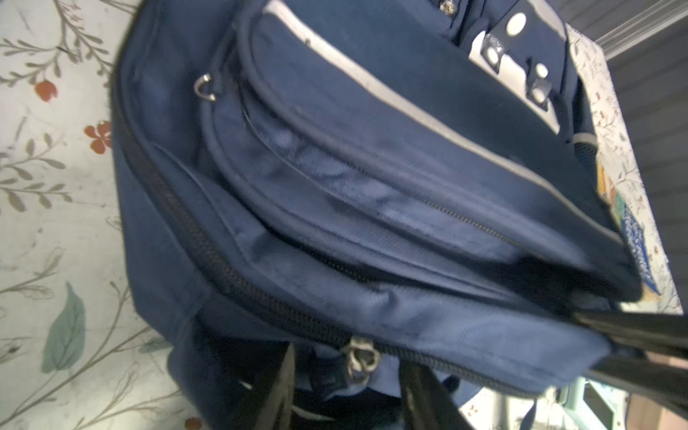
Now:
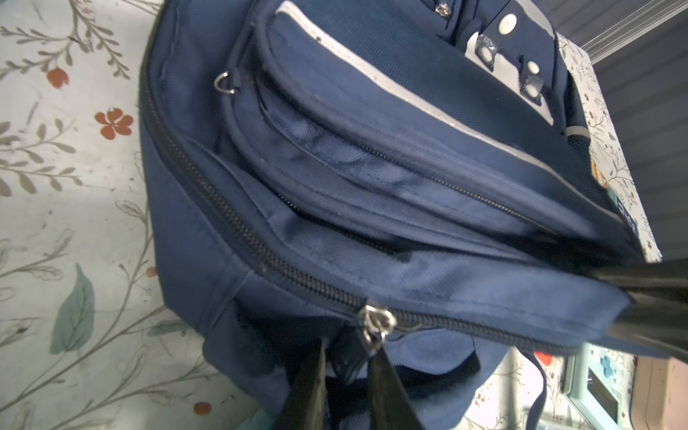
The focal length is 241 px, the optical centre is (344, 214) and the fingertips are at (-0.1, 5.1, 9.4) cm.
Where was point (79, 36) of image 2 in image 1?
[68, 45]
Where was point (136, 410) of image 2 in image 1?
[127, 426]
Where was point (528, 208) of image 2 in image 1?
[517, 235]
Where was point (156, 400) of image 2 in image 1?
[147, 416]
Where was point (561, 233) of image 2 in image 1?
[552, 260]
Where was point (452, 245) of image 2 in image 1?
[428, 280]
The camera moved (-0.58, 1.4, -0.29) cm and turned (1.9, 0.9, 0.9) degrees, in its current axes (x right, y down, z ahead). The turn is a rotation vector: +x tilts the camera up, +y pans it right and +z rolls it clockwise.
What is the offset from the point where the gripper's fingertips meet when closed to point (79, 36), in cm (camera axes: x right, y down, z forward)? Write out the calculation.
In image 1: (68, 45)
Lens distortion: small
Corrected for the turn = (68, 45) rotated by (-1.9, -0.9, -0.9) degrees = (63, 58)
Disparity in y = 58 - 36 = 22 px
Pixels from centre = 58 - 214 = -156 px
Depth = (focal length * move down - pixels from centre * move ahead) / disparity = (241 * 1.4 - (-156) * (-0.29)) / 22 = (337.4 - 45.24) / 22 = 292.16 / 22 = 13.3 cm
Right of the camera ≈ -14.6 cm
Down from the camera ≈ -9.2 cm
From the fingertips = (right, down, depth) - fingertips = (-14.6, -9.2, 13.3) - (-0.1, 5.1, 9.4) = (-14.5, -14.3, 3.9) cm
Would the fingertips close on that exact spot? no
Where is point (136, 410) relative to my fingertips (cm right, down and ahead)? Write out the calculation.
In image 1: (127, 426)
Lens distortion: small
Corrected for the turn = (127, 426) rotated by (-1.9, -0.9, -0.9) degrees = (117, 448)
Disparity in y = 448 - 410 = 38 px
Pixels from centre = 448 - 214 = 234 px
Depth = (focal length * move down - pixels from centre * move ahead) / disparity = (241 * 1.4 - 234 * (-0.29)) / 38 = (337.4 - (-67.86)) / 38 = 405.26 / 38 = 10.7 cm
Right of the camera ≈ -9.2 cm
Down from the camera ≈ 8.1 cm
From the fingertips = (right, down, depth) - fingertips = (-9.2, 8.1, 10.7) - (-0.1, 5.1, 9.4) = (-9.1, 3.0, 1.3) cm
Would the fingertips close on that exact spot? no
